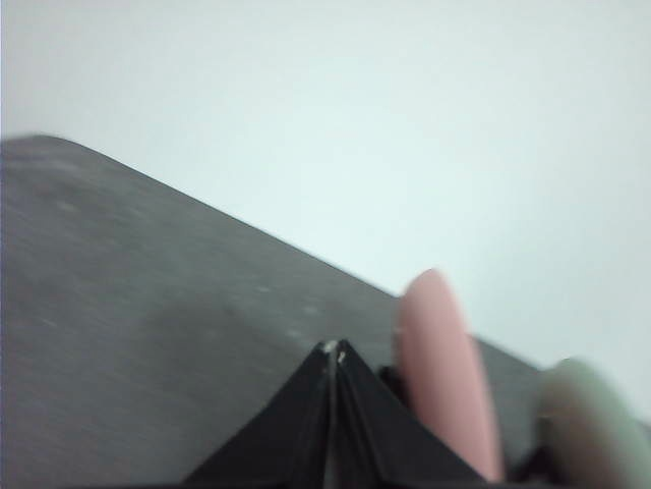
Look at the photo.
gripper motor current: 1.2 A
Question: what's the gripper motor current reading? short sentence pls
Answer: The gripper motor current is 1.2 A.

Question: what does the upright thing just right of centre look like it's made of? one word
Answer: Plastic

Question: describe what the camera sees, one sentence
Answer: A blurry view of a dark grey surface against a pale background, with a pink and a pale green plate-like object standing upright at lower right and black gripper fingers at the bottom.

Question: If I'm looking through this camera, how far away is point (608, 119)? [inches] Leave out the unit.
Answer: 26.5

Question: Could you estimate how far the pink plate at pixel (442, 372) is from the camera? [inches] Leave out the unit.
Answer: 9.6

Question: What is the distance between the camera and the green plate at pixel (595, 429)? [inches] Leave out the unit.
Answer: 12.1

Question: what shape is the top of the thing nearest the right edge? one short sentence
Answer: Its top is rounded.

